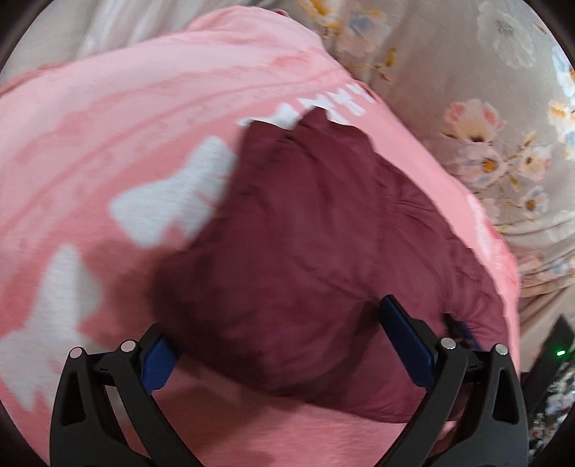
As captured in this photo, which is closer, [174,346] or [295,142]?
[174,346]

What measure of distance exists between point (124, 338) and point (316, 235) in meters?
0.115

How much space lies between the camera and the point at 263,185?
0.379 feet

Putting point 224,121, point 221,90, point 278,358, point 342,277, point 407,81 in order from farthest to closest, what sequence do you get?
point 407,81
point 221,90
point 224,121
point 342,277
point 278,358

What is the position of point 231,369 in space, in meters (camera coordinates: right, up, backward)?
(-0.025, -0.059, -0.081)

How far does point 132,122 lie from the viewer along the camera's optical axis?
14.2cm

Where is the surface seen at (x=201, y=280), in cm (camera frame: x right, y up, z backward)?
(-3.6, -2.0, -8.5)

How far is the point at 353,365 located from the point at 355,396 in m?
0.021

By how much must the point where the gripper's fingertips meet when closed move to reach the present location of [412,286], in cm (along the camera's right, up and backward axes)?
(8.8, -0.3, -0.5)

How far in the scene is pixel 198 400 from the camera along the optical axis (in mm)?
82

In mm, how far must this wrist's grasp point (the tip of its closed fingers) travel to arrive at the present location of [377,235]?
67

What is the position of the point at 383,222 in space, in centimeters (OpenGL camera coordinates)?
(6.8, 0.8, -14.5)

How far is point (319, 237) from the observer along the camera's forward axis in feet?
0.365

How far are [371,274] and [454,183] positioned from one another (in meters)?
0.713

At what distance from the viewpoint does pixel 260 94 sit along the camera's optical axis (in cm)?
26.4

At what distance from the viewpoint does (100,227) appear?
9.7 cm

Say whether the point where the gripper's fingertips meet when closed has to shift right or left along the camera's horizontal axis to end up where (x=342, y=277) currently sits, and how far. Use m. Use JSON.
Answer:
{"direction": "right", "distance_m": 0.028}

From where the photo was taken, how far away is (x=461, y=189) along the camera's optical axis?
0.597 metres

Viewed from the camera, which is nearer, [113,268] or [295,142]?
[113,268]

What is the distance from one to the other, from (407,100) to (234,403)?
0.772 metres

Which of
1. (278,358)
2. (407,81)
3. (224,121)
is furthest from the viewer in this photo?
(407,81)

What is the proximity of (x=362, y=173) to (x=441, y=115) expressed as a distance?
0.604 m

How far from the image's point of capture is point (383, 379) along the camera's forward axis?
0.097 metres

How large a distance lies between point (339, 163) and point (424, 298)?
12.1 centimetres

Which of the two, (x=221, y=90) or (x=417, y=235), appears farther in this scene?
(x=221, y=90)

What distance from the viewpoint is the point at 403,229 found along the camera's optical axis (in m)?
0.157

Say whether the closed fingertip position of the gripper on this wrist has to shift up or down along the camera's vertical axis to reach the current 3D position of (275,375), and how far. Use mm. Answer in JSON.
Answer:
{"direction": "down", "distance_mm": 25}
